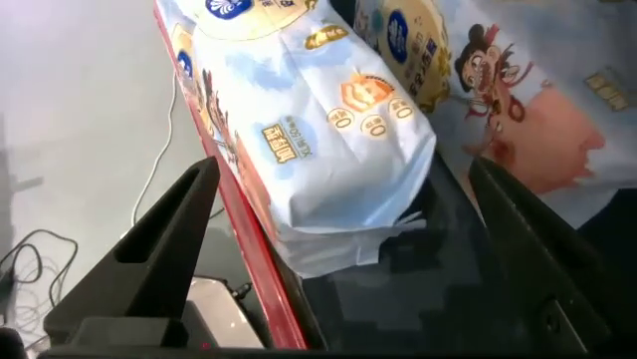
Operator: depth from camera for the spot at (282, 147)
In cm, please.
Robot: 12.6 centimeters
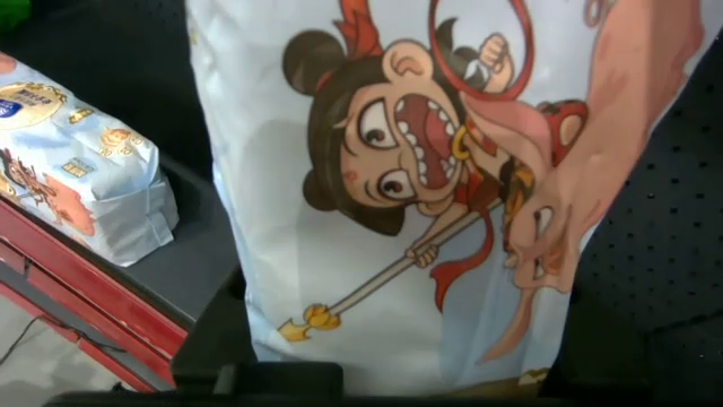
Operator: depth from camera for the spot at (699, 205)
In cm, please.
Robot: 33.0 centimeters
